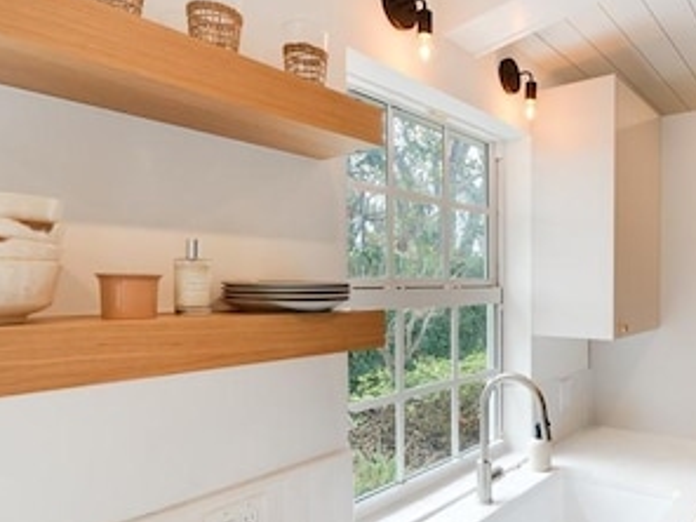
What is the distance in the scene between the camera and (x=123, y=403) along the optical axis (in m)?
1.01

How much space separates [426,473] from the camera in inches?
67.1

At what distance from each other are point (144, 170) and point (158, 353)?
0.38m

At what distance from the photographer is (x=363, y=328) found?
3.35 feet

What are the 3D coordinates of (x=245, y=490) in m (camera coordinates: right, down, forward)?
(-0.18, 0.46, 1.13)

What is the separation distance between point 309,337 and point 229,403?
0.29 meters

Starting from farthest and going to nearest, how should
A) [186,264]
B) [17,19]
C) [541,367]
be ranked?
1. [541,367]
2. [186,264]
3. [17,19]

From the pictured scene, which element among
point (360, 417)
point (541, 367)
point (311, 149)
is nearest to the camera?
point (311, 149)

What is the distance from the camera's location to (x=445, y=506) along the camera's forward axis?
1.53 metres

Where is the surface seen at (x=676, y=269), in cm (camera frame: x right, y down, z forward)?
(134, 3, 190)

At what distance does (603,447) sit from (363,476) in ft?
3.30

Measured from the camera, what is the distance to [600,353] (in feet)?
7.13

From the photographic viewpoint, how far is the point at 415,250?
1.74 metres

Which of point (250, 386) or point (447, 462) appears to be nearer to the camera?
point (250, 386)

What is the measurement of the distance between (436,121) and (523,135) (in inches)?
13.8

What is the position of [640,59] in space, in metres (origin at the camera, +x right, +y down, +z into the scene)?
(1.17, -0.81, 1.92)

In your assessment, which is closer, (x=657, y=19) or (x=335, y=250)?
(x=335, y=250)

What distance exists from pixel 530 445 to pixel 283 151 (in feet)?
4.48

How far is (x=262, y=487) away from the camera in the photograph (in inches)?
45.3

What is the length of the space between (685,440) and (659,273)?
0.70 metres

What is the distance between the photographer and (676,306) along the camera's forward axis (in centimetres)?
189

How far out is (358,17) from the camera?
4.51ft

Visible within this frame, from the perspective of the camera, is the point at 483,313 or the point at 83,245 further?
the point at 483,313
